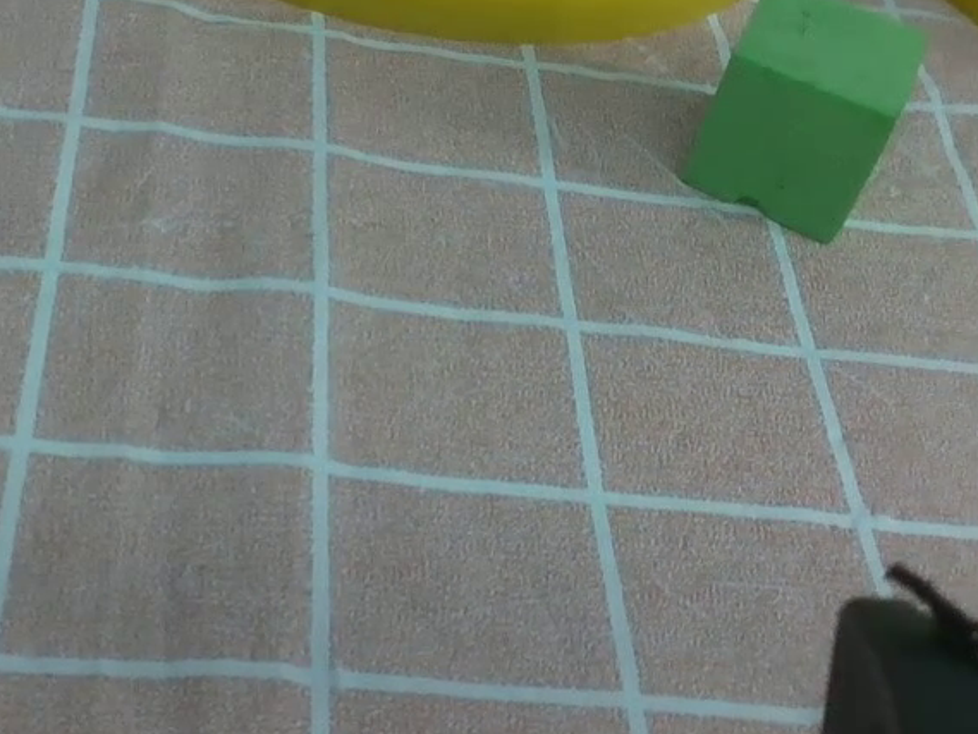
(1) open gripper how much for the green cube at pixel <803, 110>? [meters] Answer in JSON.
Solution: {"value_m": 0.032}
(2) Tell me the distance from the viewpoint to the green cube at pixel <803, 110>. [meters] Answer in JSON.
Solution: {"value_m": 0.279}
